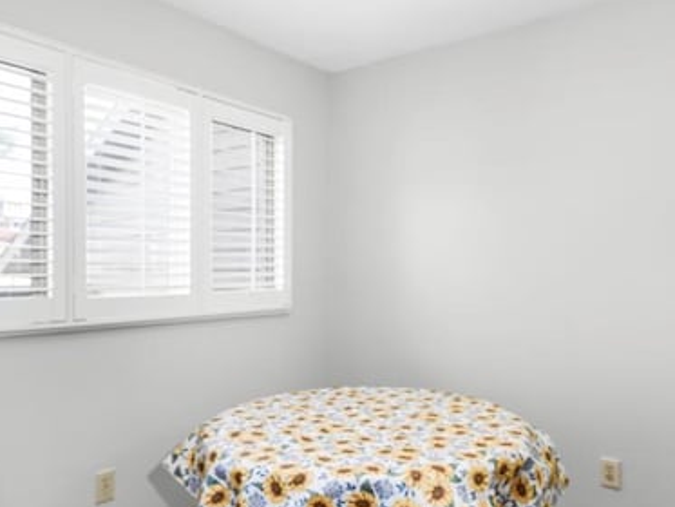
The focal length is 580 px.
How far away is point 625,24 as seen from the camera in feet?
7.99

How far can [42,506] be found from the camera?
80.2 inches

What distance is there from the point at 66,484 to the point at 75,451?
12 cm

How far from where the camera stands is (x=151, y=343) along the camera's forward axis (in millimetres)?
2430

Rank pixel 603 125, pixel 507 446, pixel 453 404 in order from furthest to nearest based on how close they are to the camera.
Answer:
pixel 603 125, pixel 453 404, pixel 507 446

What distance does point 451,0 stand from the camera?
2.50 meters

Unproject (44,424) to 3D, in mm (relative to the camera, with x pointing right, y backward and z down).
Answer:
(-1054, -2052, 619)

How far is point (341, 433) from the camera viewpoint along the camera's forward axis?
1.74 metres

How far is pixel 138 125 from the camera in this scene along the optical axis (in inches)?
95.0

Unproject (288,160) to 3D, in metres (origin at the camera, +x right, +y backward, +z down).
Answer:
(-0.26, -3.14, -0.49)

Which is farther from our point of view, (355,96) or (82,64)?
(355,96)

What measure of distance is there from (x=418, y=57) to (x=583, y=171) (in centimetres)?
107

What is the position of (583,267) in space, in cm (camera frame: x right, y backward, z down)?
(107, -249, 6)

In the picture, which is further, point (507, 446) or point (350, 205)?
point (350, 205)

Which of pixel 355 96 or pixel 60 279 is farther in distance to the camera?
pixel 355 96

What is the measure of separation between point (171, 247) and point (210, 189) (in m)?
0.35

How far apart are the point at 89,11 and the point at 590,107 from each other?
205 cm

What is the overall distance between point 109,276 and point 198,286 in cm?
43

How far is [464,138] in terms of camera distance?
288 centimetres

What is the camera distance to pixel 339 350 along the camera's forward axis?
130 inches

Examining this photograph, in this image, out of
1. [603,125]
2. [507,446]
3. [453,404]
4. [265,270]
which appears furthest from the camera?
[265,270]

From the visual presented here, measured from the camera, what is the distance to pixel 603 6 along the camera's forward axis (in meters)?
2.49

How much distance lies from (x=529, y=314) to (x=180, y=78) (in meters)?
1.88
